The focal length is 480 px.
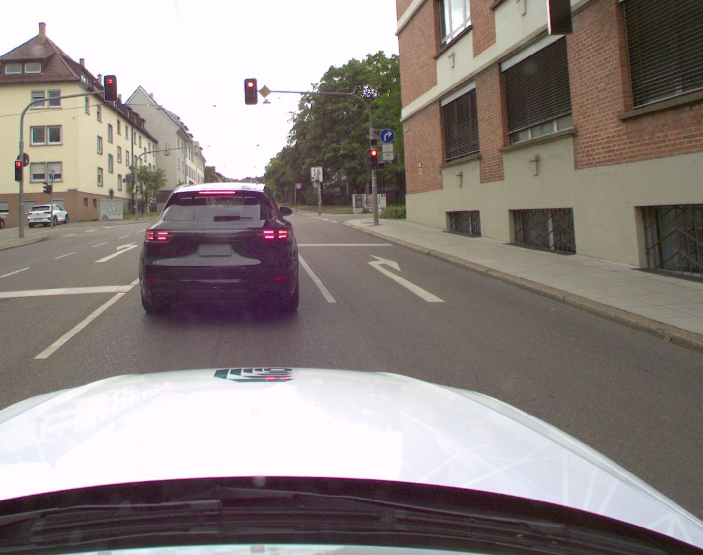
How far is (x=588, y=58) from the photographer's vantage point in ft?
31.5

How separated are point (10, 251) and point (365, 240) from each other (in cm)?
1129

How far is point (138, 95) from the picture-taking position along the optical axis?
6073 centimetres

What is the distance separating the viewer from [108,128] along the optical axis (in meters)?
40.0

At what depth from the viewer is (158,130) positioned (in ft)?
203

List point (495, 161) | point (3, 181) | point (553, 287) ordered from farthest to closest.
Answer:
point (3, 181), point (495, 161), point (553, 287)

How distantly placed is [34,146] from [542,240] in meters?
36.1

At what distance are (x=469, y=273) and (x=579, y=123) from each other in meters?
3.72

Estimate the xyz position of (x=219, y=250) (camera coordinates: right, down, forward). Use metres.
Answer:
(-1.49, -0.28, 5.22)

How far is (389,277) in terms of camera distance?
885cm

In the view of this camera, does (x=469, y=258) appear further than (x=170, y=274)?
Yes

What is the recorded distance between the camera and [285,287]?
5560 mm

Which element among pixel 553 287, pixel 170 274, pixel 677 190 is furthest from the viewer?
pixel 677 190

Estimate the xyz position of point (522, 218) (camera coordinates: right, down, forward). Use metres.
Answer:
(4.02, -1.52, 12.85)

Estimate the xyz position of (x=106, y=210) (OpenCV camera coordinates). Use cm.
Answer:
(-1949, -497, 3475)

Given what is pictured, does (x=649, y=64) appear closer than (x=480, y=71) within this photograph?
Yes

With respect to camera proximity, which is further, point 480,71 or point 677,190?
point 480,71

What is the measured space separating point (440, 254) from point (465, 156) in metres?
4.84

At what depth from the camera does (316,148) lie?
42981 millimetres

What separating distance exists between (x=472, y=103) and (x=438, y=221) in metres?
4.27

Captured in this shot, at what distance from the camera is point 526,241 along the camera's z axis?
12942mm

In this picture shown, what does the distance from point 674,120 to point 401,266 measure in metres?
4.87

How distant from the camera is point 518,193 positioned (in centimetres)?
1245
